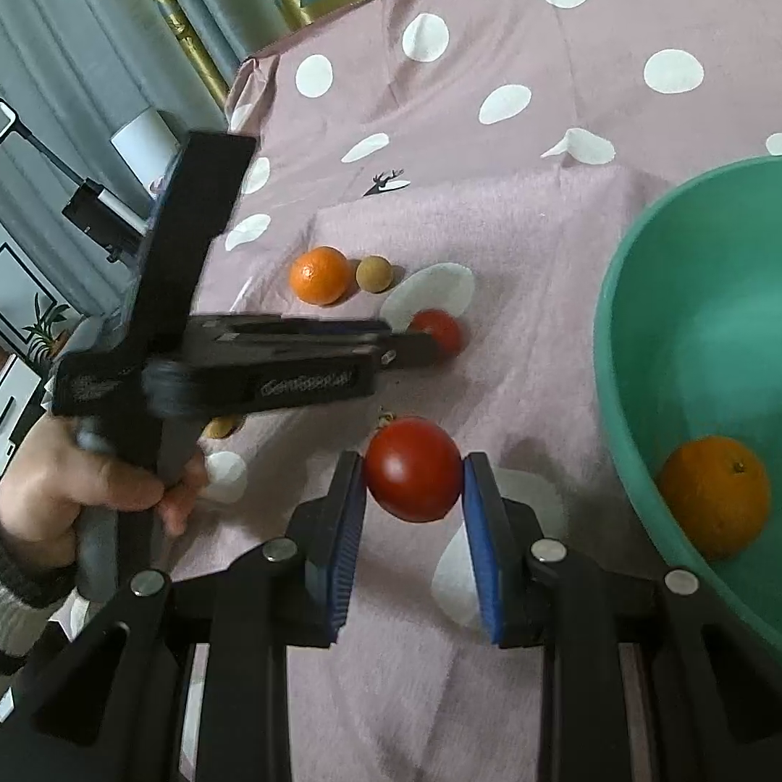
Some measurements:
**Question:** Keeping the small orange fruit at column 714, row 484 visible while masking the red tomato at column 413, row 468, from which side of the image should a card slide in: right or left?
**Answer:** Left.

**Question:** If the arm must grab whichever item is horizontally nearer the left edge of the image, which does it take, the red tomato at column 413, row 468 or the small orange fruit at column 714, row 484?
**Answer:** The red tomato.

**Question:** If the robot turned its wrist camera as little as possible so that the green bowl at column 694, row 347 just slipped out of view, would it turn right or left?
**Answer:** Left.

